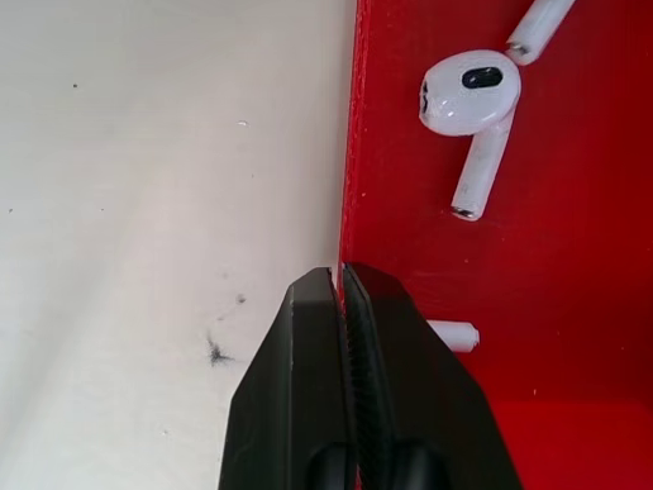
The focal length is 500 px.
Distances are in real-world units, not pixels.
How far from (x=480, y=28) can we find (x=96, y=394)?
0.127 m

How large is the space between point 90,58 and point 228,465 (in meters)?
0.089

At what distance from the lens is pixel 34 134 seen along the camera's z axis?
0.108 meters

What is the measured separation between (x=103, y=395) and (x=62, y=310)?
25 mm

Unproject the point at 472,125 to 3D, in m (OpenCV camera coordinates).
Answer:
(0.029, -0.024, 0.100)

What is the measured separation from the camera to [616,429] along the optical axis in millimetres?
119

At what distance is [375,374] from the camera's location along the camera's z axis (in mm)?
66

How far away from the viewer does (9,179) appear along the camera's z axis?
11.0cm

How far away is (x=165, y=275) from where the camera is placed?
120 millimetres

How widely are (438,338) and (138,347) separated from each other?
0.082 metres

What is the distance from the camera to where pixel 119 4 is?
10.3 cm

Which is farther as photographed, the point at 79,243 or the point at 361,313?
the point at 79,243

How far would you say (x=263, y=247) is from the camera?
12.0cm

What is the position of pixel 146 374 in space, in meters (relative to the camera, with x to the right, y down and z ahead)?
(-0.046, 0.033, 0.126)

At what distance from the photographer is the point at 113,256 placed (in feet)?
0.384

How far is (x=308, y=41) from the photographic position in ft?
0.354

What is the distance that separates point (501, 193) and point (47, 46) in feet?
0.345

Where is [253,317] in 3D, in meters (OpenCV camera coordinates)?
(-0.018, 0.018, 0.125)

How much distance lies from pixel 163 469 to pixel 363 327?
0.091 m

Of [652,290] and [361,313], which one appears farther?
[652,290]

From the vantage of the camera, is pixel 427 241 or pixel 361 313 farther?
pixel 427 241
